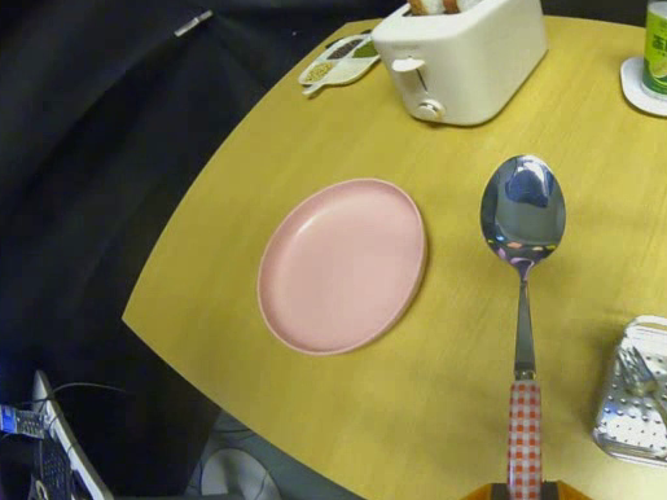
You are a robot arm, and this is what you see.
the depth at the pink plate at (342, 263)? 18 inches
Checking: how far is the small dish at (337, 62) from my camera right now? 29 inches
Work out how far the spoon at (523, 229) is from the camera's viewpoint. 7 inches
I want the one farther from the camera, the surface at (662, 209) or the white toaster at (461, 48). the white toaster at (461, 48)
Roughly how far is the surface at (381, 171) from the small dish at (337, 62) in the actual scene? 14 inches
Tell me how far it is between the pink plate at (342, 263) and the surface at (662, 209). 13 inches
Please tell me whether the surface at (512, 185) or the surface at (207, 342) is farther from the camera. the surface at (207, 342)
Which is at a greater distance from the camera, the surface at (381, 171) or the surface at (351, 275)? the surface at (381, 171)
